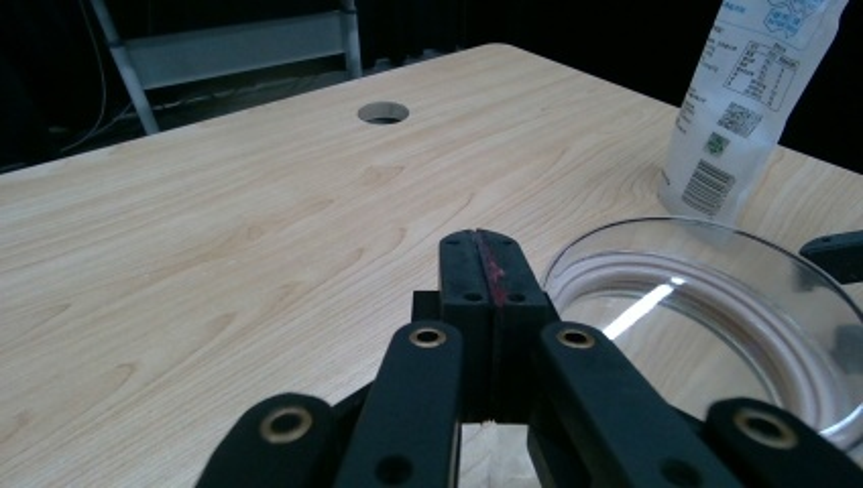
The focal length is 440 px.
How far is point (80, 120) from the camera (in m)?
1.44
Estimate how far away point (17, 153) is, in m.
1.11
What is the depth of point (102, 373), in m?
0.21
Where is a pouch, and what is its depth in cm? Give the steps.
Position in the image: (748, 100)
Endpoints: (693, 80), (787, 118)
Size in the image = √((787 - 693)² + (118 - 80)²) = 101 px
Actual size ≈ 5.9 cm
Depth = focal length · actual size / size in the image = 440 · 5.9 / 101 = 25.7 cm
